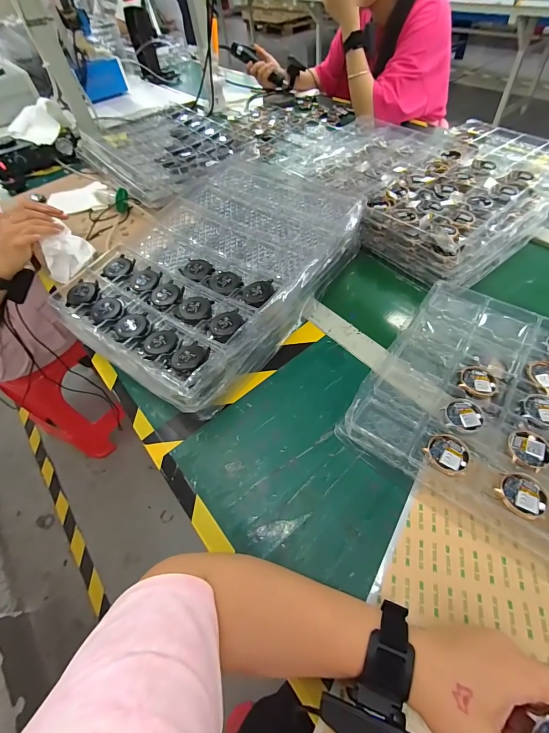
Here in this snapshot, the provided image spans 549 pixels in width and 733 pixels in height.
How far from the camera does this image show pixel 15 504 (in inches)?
47.21

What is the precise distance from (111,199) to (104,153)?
0.432ft

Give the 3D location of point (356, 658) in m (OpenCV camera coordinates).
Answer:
(0.065, 0.227, 0.252)

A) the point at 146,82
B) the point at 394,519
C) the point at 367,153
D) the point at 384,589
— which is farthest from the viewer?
the point at 146,82

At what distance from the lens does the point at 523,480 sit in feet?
1.058

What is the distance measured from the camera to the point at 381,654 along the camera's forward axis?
0.797ft

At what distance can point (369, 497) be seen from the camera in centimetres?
36.2

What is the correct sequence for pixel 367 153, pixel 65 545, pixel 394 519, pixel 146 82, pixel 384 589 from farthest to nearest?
pixel 146 82 > pixel 65 545 > pixel 367 153 > pixel 394 519 > pixel 384 589

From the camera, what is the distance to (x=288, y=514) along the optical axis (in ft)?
1.198

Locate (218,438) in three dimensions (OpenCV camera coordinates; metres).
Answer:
(-0.070, 0.093, 0.430)

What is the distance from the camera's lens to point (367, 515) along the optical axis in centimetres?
35.3

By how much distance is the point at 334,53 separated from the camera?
3.605 feet

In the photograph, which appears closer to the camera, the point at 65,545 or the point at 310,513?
the point at 310,513

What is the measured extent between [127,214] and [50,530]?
1.042 m

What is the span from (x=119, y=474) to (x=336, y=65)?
1.636 meters

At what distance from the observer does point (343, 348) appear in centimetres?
48.5

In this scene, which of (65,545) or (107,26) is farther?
(107,26)

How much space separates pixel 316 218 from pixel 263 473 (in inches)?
16.48

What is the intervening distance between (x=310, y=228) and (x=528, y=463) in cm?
44.3

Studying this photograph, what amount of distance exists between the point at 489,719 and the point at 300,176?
2.569ft

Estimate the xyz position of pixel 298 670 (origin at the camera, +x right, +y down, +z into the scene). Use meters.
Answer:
(0.020, 0.235, 0.253)

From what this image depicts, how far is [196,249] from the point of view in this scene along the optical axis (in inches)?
21.69

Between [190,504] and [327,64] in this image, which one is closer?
[190,504]
